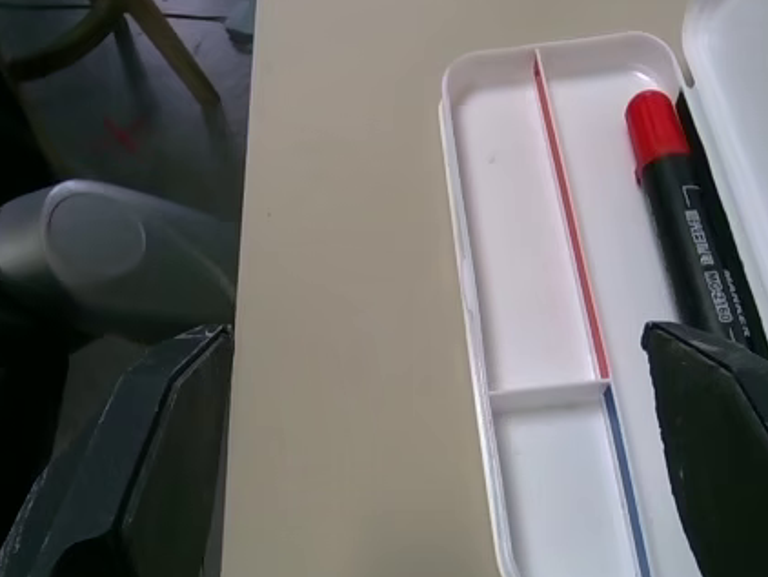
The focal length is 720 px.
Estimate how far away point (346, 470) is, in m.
0.22
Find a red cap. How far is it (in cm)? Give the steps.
Position in the image: (656, 128)
Edge pixels: (632, 139), (678, 124)
Size in the image = sqrt((678 - 632)**2 + (139 - 124)**2) = 48 px
Real size ~ 1.6 cm
Depth = focal length * real size / size in the image = 720 * 1.6 / 48 = 24.0 cm
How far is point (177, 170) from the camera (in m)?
1.28
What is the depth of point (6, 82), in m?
1.01
